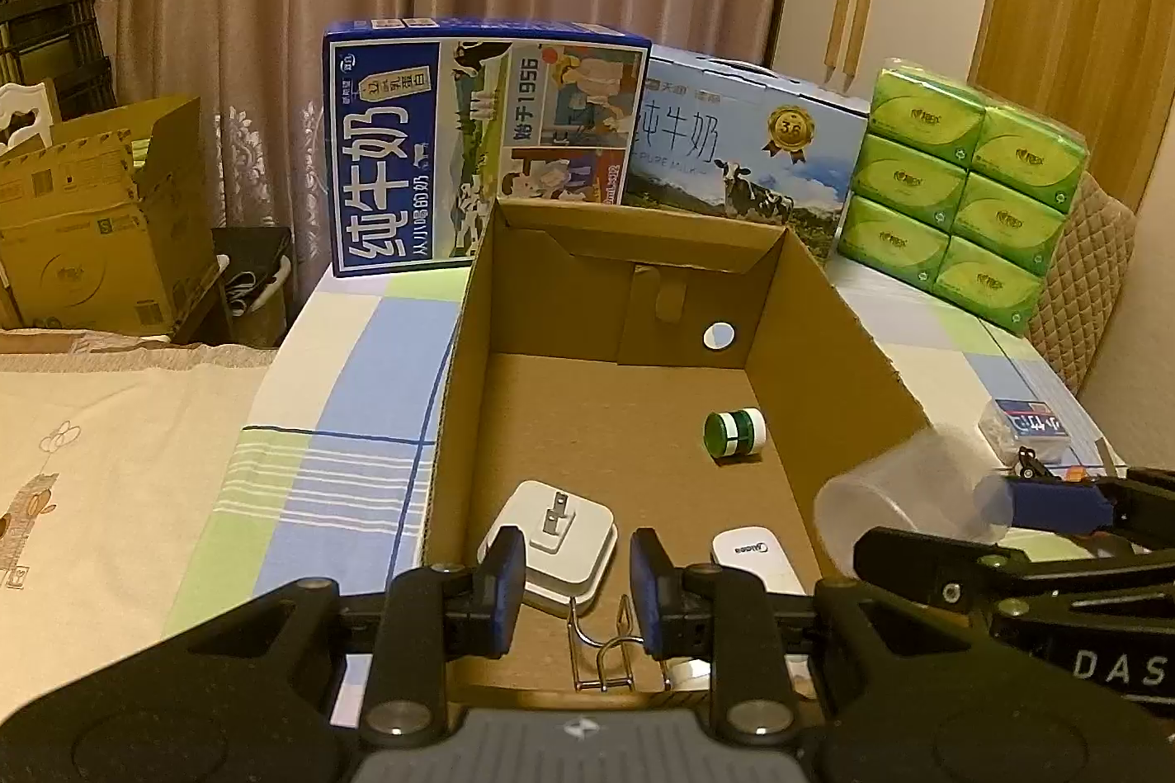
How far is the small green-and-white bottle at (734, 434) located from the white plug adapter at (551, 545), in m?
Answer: About 0.155 m.
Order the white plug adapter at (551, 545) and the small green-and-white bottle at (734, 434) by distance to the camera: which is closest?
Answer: The white plug adapter.
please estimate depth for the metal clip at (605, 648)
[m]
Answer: About 0.285 m.
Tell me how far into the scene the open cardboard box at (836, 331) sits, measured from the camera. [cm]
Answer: About 34.4 cm.
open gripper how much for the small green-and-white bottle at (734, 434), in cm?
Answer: About 4.3 cm.
